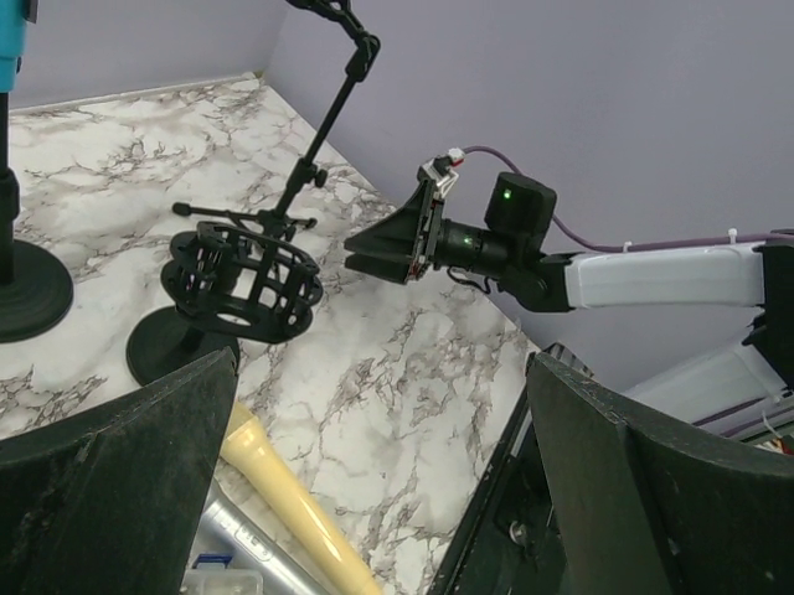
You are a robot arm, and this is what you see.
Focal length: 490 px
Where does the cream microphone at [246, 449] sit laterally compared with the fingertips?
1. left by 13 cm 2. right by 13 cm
1
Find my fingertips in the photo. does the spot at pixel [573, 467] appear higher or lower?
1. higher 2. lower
2
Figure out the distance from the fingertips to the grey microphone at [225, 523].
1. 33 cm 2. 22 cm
1
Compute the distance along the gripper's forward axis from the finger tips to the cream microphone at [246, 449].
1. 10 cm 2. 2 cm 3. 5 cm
1
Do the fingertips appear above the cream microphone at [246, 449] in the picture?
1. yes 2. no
1
